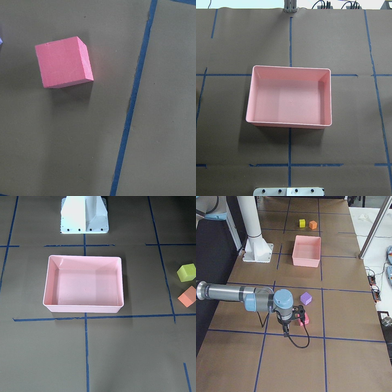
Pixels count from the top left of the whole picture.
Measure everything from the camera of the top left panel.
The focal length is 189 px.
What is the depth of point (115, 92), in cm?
32.4
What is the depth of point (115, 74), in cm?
32.3
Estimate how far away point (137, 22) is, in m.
0.319
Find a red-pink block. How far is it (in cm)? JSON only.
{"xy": [63, 61], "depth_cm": 26.4}
